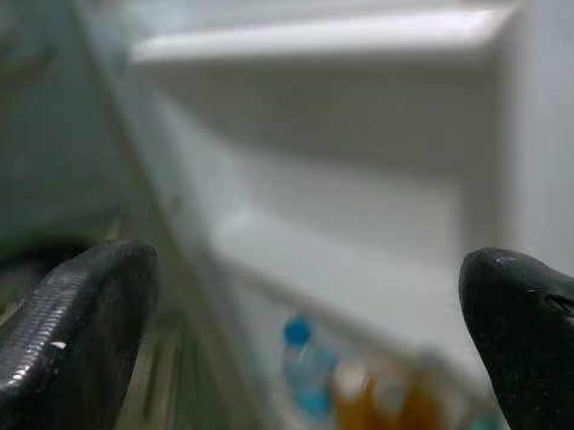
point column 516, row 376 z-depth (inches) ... 3.2
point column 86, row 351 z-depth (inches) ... 2.6
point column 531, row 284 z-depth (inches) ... 3.0
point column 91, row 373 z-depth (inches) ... 2.6
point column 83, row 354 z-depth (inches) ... 2.5
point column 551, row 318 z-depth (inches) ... 2.7
